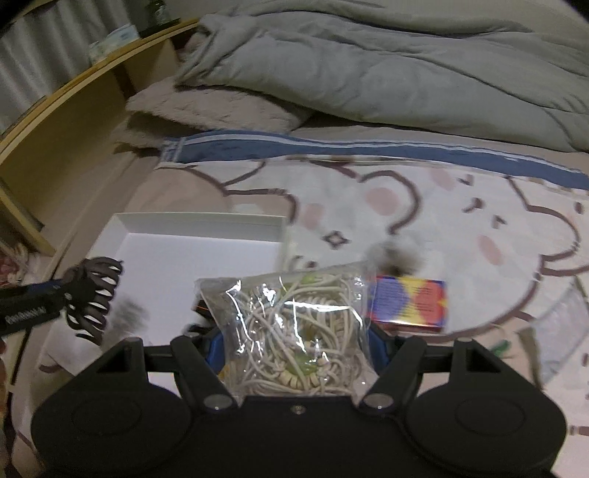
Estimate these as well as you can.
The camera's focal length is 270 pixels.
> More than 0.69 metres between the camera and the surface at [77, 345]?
No.
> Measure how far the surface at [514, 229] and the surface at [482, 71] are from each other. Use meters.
0.409 metres.
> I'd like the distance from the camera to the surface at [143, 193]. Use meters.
0.479 metres.
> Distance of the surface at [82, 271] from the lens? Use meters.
0.209 metres.
